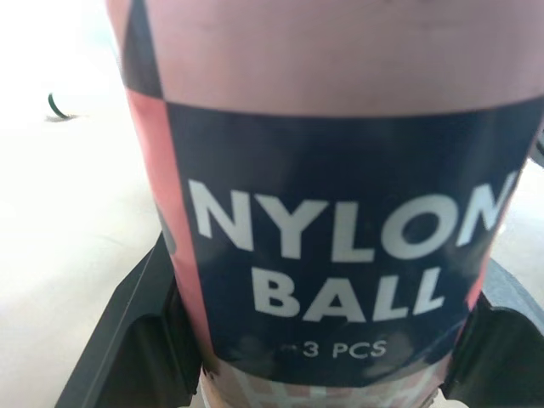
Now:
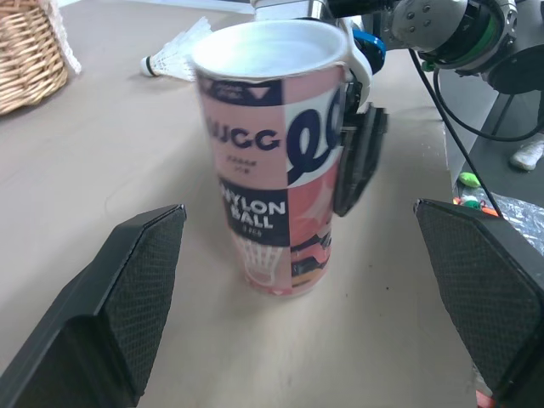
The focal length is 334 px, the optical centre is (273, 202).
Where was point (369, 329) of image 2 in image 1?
out of view
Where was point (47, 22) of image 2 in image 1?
out of view
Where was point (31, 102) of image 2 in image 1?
out of view
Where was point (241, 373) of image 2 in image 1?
out of view
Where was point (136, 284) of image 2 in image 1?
on the gripper
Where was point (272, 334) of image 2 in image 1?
out of view
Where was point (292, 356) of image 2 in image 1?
out of view
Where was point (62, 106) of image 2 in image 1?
out of view
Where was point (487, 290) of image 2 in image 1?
on the gripper
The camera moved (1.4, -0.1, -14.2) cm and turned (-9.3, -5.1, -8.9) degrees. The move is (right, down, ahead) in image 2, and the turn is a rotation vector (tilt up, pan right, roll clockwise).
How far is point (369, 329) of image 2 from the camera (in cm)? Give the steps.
In image 1: out of view, so can't triangulate
Estimated depth ≈ 18.8 cm
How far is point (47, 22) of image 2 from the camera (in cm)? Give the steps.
In image 1: out of view, so can't triangulate
Estimated depth ≈ 39.4 cm
